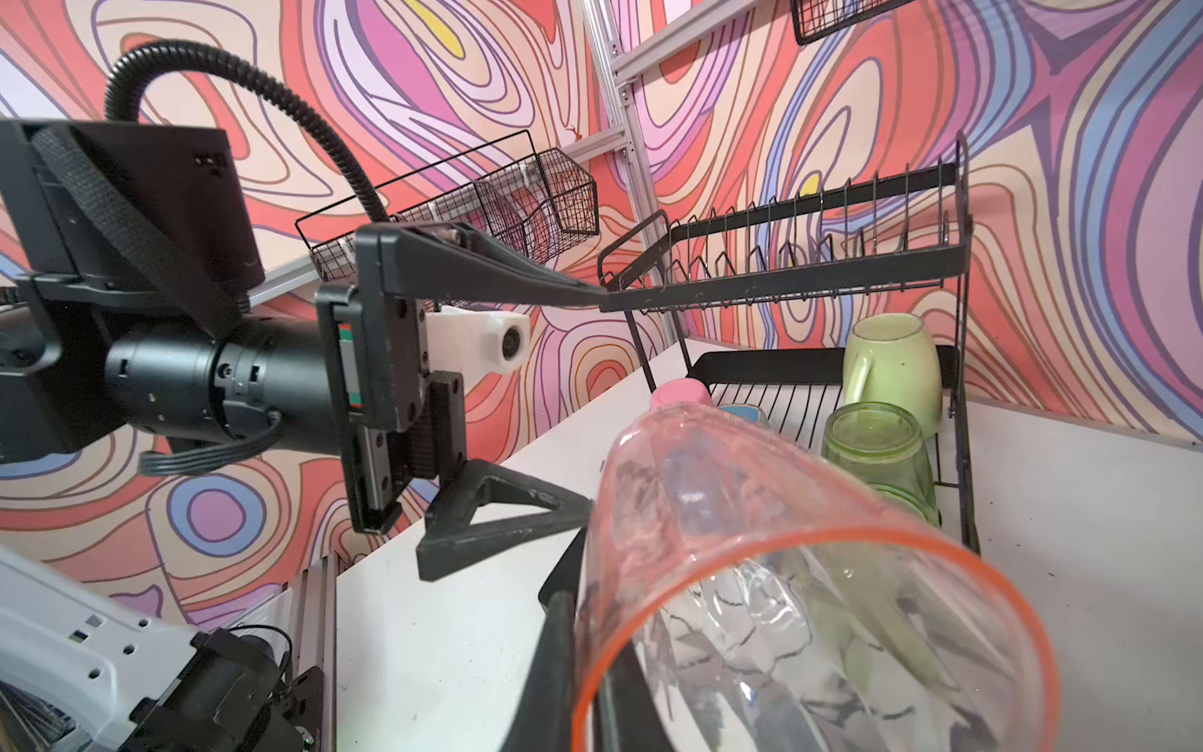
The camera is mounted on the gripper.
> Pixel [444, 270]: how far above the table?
34.5 cm
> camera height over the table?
35.9 cm
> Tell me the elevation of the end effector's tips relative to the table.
27.8 cm
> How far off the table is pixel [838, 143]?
26.8 cm
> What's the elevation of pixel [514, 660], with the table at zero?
0.0 cm
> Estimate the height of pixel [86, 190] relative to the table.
40.4 cm
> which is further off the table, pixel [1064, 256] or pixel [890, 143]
pixel [890, 143]
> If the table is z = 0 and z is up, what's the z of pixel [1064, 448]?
0.0 cm
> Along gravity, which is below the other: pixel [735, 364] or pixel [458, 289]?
pixel [735, 364]
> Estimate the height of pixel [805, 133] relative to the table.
28.7 cm
